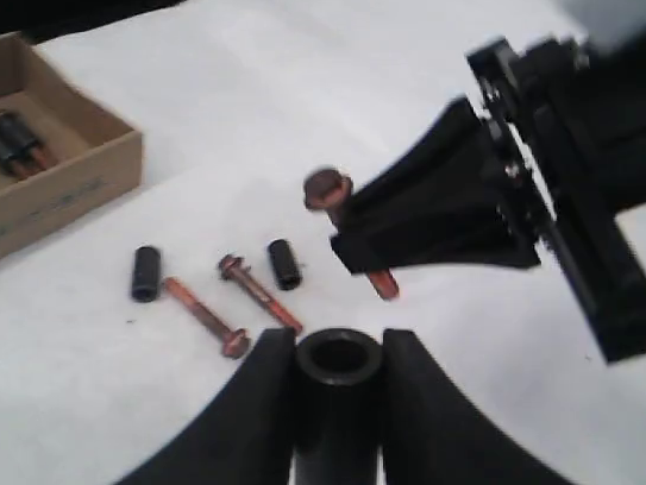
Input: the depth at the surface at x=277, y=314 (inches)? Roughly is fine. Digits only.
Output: 15
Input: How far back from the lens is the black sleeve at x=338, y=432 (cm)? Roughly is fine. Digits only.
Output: 11
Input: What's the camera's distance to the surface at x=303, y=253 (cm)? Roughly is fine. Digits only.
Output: 43
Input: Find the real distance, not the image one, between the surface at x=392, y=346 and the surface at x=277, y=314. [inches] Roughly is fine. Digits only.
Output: 11
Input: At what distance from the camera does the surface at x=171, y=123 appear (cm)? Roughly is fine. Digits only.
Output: 51
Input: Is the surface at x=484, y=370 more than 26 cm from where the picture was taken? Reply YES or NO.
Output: YES
